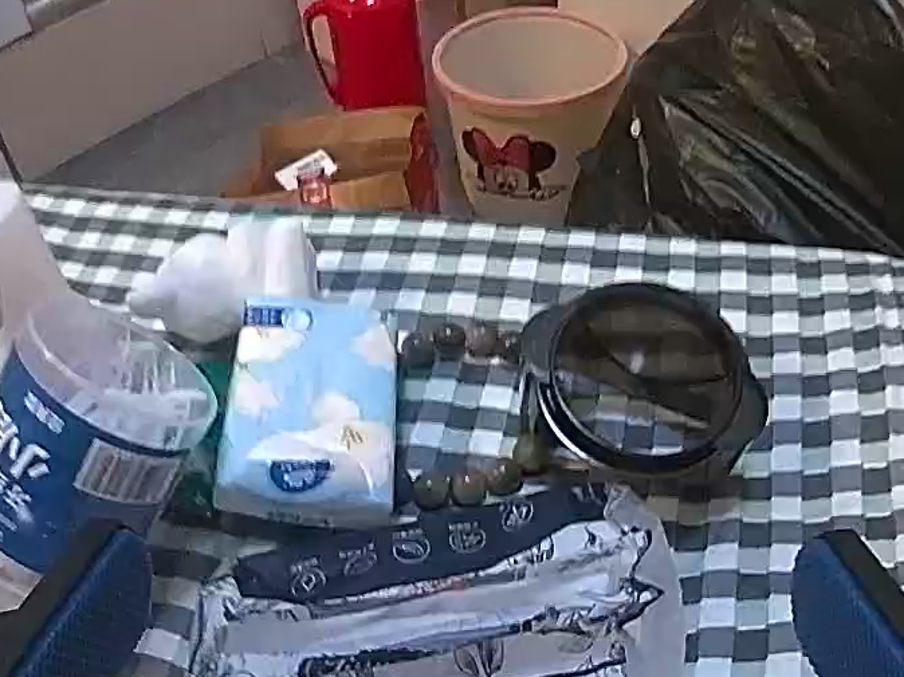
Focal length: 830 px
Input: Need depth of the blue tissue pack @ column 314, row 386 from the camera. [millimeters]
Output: 250 mm
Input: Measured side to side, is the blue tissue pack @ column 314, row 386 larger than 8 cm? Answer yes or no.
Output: No
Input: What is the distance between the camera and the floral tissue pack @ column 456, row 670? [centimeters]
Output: 18.0 cm
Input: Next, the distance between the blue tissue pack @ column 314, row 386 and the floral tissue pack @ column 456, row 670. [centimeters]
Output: 10.2 cm
